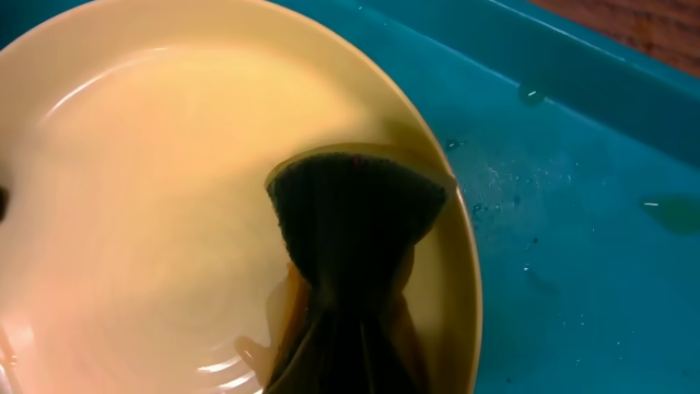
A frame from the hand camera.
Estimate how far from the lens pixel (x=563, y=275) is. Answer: Roughly 11.3 centimetres.
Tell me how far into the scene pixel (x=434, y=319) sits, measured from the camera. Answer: 11.3 centimetres, roughly.
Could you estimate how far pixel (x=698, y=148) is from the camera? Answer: It's roughly 10.6 centimetres from the lens.
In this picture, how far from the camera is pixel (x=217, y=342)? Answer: Roughly 12.2 centimetres.
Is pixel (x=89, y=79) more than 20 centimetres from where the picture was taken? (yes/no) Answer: no
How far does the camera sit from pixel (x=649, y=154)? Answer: That's 11.1 centimetres.
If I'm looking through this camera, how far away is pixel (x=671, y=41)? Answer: 11.3 centimetres from the camera.
